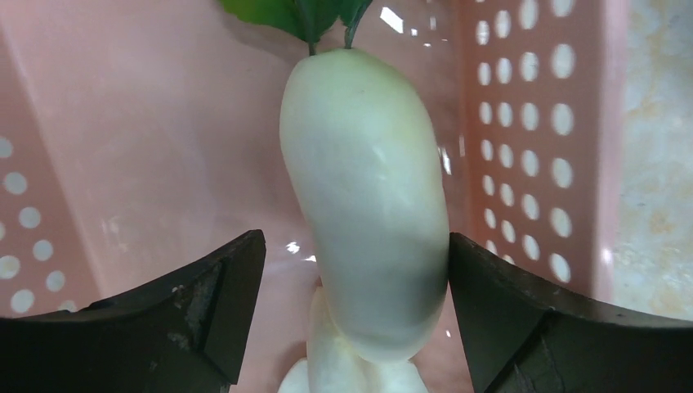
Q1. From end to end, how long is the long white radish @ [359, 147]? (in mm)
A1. 107 mm or so.

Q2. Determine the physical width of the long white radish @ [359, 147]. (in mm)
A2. Roughly 46 mm.

